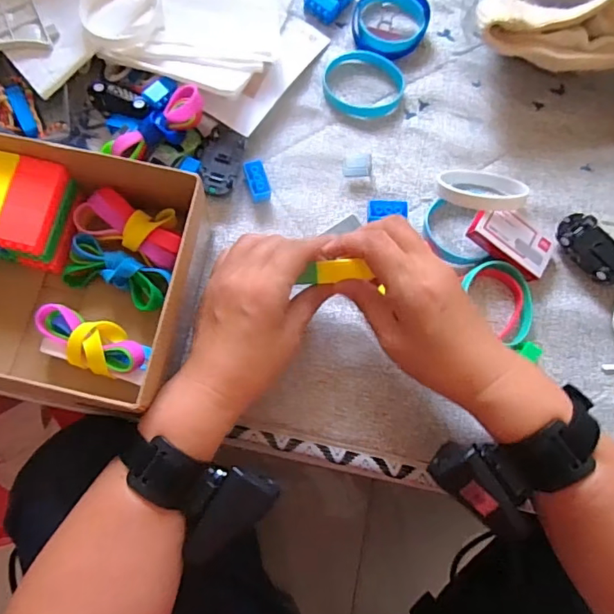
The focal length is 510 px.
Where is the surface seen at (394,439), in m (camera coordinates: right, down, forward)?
(0.067, 0.103, 0.389)

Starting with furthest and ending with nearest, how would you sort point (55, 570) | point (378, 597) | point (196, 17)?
point (378, 597) > point (196, 17) > point (55, 570)

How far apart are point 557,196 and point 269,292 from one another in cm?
28.7

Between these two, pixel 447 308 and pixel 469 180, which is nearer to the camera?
pixel 447 308

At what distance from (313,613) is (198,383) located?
60.6 cm

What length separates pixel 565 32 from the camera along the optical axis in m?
0.453

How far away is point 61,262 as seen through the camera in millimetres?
393

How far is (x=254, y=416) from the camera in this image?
39.8cm

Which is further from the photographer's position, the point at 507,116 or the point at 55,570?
the point at 507,116

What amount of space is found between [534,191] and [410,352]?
0.750 feet

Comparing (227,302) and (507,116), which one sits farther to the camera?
(507,116)

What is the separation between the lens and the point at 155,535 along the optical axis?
0.301 m

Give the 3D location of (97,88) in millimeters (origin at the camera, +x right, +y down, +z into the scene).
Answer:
(-177, -183, 431)

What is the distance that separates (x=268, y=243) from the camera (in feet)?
1.163

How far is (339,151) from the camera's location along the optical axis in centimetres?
45.5

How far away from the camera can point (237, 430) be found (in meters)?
0.391

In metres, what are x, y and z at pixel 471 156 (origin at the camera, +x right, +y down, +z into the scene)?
(0.144, -0.131, 0.465)

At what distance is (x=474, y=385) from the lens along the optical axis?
0.312m

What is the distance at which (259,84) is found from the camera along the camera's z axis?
45.6cm

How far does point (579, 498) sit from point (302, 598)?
0.588 meters

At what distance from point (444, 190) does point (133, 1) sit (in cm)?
30.2

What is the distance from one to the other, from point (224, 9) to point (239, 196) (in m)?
0.166

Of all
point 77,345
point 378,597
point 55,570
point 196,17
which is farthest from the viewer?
point 378,597
